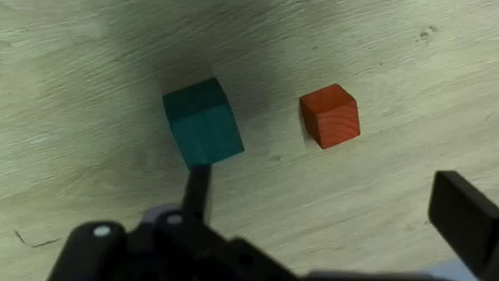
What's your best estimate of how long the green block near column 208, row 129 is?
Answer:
~6.8 centimetres
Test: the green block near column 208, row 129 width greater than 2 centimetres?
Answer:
yes
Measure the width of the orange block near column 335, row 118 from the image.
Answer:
~5.2 centimetres
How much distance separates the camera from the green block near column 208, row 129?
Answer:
~31.7 centimetres
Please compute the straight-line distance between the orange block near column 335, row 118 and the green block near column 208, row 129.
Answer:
~11.8 centimetres
